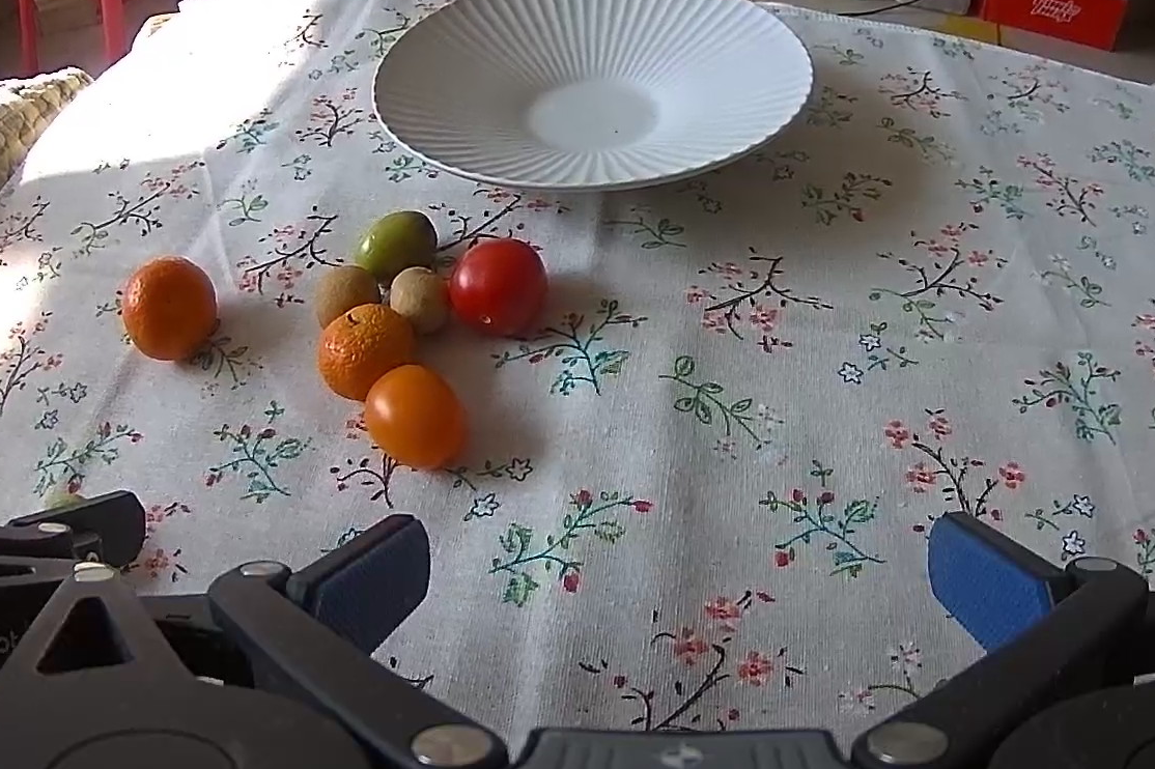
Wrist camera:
distance between the white ribbed plate at column 437, row 91 and the red tomato at column 499, row 285: 14.1cm
lens-to-orange tomato at column 413, row 415 distance: 23.6cm
direct distance the orange tomato at column 413, row 415–the lone orange at column 169, row 306: 11.9cm
the white ribbed plate compared to the lone orange, nearer: the lone orange
